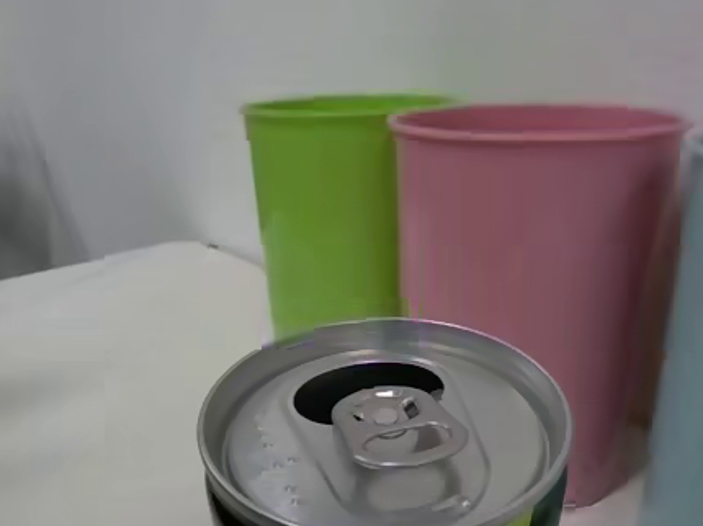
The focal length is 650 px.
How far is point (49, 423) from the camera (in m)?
0.51
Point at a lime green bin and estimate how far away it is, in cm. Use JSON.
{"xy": [326, 188], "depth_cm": 43.0}
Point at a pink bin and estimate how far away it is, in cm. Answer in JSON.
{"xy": [559, 239], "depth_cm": 30.8}
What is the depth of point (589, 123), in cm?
40.8
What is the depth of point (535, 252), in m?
0.31
